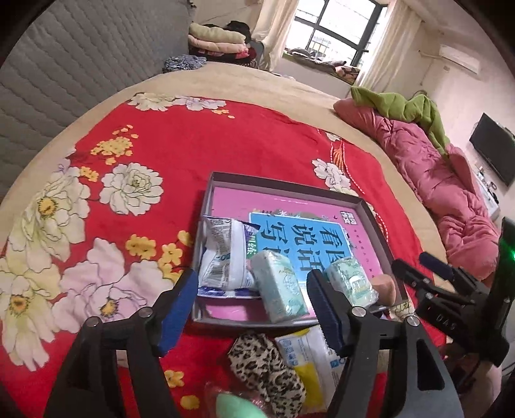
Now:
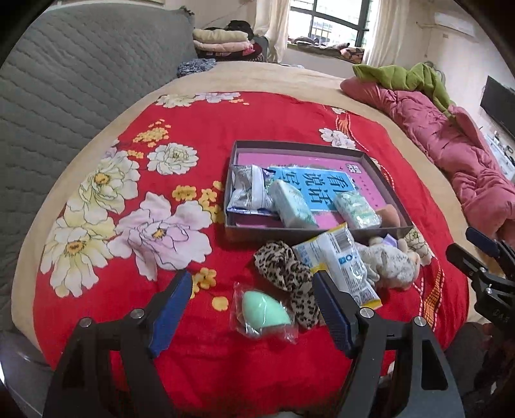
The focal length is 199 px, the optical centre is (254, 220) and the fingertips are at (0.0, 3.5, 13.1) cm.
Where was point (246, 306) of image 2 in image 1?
[220, 408]
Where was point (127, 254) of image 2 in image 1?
[75, 328]
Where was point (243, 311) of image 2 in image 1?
[217, 411]
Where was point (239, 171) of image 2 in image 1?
[214, 228]
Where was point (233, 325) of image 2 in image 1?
out of view
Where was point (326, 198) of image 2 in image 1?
[318, 264]
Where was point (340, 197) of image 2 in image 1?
[336, 269]
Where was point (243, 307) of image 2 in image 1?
[217, 408]
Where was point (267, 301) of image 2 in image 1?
[244, 404]
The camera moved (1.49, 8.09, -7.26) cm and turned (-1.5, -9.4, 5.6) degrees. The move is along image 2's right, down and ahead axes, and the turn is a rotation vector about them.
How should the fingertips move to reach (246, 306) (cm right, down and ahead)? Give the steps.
Match in image 1: (220, 408)
Lens distortion: too large to triangulate
Depth ~ 18.4 cm
Right of the camera ~ -0.8 cm
Down from the camera ~ 8.6 cm
From the fingertips = (right, down, depth) - fingertips = (-0.8, 8.6, 18.4) - (0.0, 3.5, 13.1) = (-0.8, 5.1, 5.3) cm
Between the fingers? no
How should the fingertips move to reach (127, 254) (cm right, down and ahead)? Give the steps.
Match in image 1: (75, 328)
Lens distortion: too large to triangulate
Depth ~ 22.1 cm
Right of the camera ~ -16.7 cm
Down from the camera ~ 4.4 cm
From the fingertips = (right, down, depth) - fingertips = (-16.7, 4.4, 22.1) - (0.0, 3.5, 13.1) = (-16.7, 0.9, 9.0) cm
Between the fingers? no
